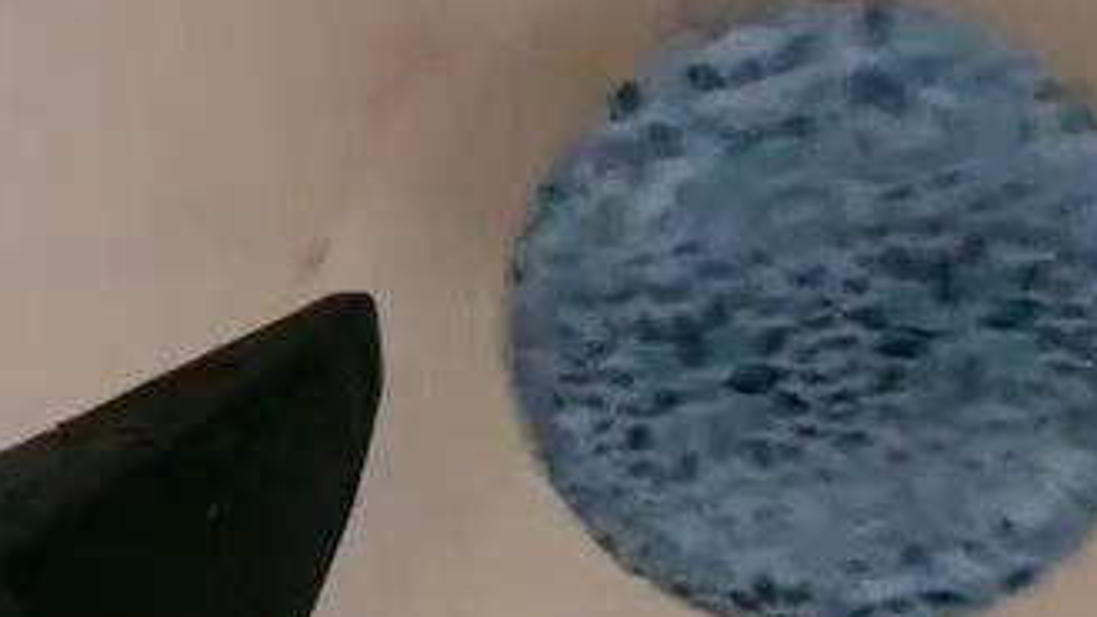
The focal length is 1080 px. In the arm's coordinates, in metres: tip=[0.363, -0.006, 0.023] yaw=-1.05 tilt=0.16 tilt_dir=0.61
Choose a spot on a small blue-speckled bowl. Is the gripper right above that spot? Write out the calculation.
Small blue-speckled bowl: at (838, 318)
Going straight down, the gripper lands at: (795, 342)
Offset right in the picture ≈ 0.002 m
Offset up in the picture ≈ 0.008 m
Picture right, in the arm's axes = (cos(yaw), sin(yaw)) = (cos(-1.05), sin(-1.05)) = (0.498, -0.867)
Picture up, in the arm's axes = (-sin(yaw), cos(yaw)) = (0.867, 0.498)
Move = offset right × picture right + offset up × picture up = 0.002 × (0.498, -0.867) + 0.008 × (0.867, 0.498) = (0.008, 0.002) m
Target = tip + move = (0.363, -0.006) + (0.008, 0.002) = (0.371, -0.004) m
Distance to move = √(0.008² + 0.002²) = 0.008 m
Lined up (within 0.02 m)? 0.008 < 0.02, so yes
